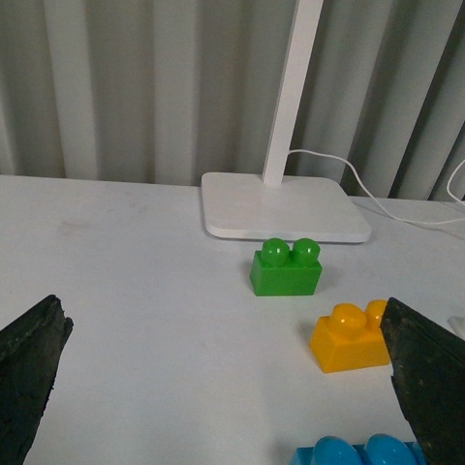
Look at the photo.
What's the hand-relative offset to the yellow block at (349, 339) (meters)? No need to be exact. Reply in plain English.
The fingertips need to go 0.12m right, 0.16m down and 0.15m forward.

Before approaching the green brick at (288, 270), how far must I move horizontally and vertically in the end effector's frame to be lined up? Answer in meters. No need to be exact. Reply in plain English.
The in-plane displacement from the gripper axis to the green brick at (288, 270) amounts to 0.09m right and 0.16m down.

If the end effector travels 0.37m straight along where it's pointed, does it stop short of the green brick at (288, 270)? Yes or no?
no

